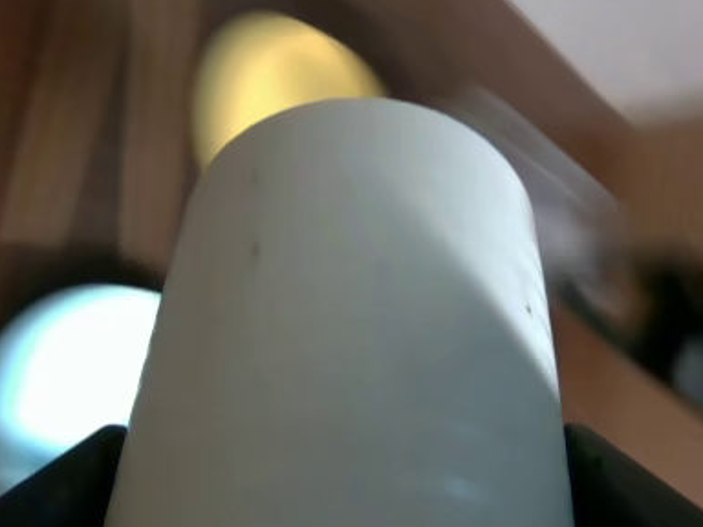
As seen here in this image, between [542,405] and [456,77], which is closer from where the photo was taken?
[542,405]

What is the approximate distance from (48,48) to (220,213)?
11.41 inches

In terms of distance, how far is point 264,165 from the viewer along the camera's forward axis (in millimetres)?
91

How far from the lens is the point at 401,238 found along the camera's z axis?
80 millimetres

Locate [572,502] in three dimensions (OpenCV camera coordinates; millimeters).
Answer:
(27, 30, 76)

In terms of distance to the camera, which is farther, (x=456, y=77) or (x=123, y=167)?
(x=456, y=77)

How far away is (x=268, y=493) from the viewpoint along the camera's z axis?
0.207 ft

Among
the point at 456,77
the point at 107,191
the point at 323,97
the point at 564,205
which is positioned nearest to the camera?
the point at 107,191

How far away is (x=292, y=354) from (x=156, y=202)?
1.011ft

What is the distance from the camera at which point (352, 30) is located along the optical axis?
478 millimetres

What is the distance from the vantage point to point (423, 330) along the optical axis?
74 mm

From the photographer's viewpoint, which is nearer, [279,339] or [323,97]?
[279,339]

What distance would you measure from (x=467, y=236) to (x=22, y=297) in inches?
11.33

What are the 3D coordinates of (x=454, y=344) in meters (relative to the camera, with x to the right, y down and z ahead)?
(0.013, 0.010, 0.074)

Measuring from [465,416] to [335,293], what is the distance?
0.021 m

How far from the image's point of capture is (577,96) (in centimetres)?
77.0

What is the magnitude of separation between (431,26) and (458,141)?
509 mm

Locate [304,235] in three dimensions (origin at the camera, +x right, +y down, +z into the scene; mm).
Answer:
(-6, -4, 80)

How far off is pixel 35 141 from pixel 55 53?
0.051 m

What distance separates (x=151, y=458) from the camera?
0.072m

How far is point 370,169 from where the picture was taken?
8.6 centimetres

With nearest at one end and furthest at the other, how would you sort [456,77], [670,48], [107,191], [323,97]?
[107,191] → [323,97] → [456,77] → [670,48]

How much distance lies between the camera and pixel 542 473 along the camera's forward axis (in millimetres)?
74
